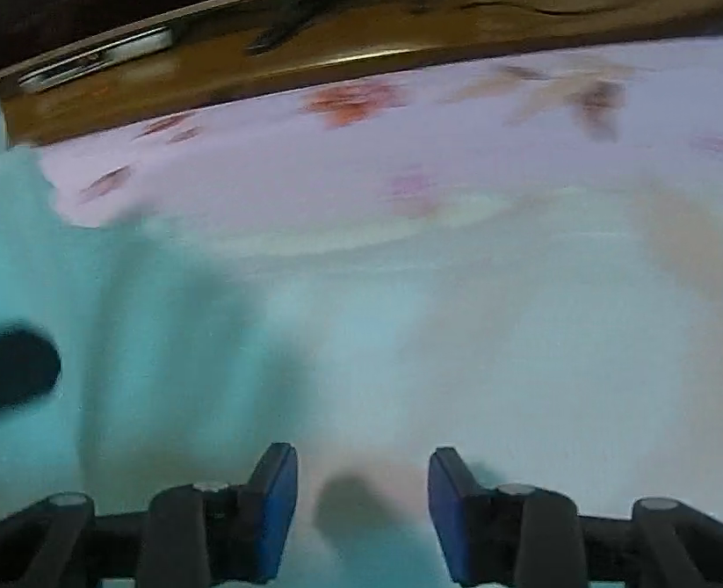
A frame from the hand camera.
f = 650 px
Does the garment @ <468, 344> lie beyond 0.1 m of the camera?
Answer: yep
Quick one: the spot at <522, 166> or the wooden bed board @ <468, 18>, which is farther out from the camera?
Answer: wooden bed board @ <468, 18>
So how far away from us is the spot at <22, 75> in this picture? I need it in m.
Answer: 0.971
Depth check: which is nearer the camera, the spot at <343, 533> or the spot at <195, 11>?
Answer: spot at <343, 533>
